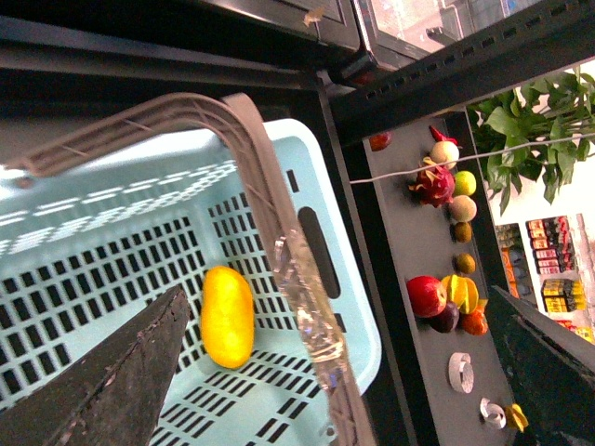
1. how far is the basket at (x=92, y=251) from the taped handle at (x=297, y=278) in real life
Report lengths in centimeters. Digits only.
31.8
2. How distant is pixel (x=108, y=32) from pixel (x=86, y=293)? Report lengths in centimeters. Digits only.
27.0
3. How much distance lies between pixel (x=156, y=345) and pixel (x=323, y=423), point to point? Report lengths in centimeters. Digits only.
30.6
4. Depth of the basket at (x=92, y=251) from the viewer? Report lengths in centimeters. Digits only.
39.7
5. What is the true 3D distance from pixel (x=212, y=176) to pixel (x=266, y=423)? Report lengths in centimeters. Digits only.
25.1
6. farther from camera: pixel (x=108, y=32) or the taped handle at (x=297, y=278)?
pixel (x=108, y=32)
